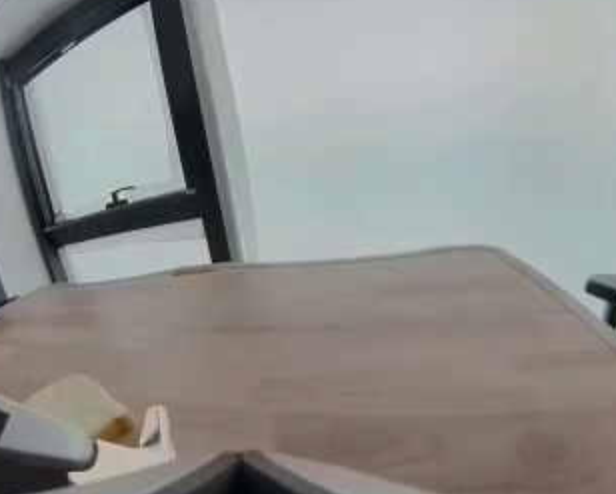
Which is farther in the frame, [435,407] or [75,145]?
[75,145]

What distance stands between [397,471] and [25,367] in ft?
1.667

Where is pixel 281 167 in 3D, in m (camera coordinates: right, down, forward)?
(-0.082, -0.262, 0.991)

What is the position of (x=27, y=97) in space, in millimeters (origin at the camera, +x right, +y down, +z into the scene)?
(-1194, -754, 952)

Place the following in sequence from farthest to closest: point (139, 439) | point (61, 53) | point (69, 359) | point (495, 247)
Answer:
point (61, 53) > point (495, 247) > point (69, 359) > point (139, 439)

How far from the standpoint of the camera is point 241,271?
2.129 feet

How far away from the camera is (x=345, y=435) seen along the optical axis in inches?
8.12

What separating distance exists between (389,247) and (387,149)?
30.5 centimetres

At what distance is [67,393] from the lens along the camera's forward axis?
0.225 metres

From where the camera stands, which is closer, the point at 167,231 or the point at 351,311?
the point at 351,311

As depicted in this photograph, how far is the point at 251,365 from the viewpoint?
301 millimetres

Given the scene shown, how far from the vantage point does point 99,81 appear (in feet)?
3.085

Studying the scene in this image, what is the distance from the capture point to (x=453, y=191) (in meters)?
0.944

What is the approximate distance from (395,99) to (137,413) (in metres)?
0.998

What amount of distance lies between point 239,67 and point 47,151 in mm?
937

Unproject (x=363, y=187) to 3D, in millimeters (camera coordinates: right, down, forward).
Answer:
(174, -188, 977)

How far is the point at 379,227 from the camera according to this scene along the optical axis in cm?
100.3

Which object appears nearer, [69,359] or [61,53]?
[69,359]

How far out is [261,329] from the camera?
38.0cm

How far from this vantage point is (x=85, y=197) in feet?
3.538

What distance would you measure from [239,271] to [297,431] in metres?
0.472

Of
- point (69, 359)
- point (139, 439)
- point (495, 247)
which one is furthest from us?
point (495, 247)

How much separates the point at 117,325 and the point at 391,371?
433 mm
